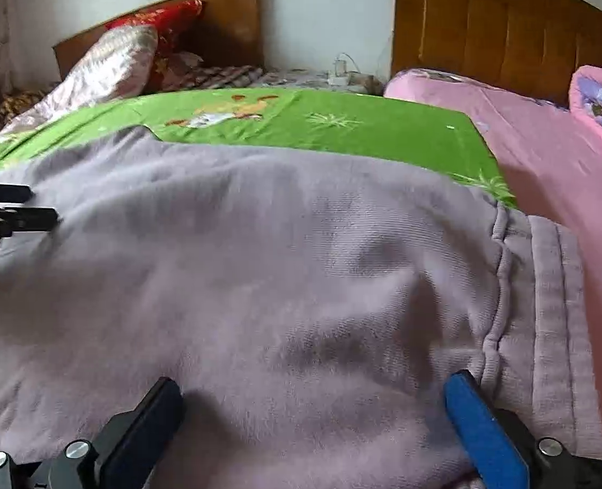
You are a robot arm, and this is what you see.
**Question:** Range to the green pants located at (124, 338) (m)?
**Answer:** I can't spot any green pants.

**Question:** Verify: pixel (197, 37) has smaller depth from the camera than pixel (521, 314).
**Answer:** no

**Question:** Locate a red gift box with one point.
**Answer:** The camera can't see the red gift box from here.

**Question:** Find the pants. Give the pixel, then the depth in m.
**Answer:** (232, 283), 0.150 m

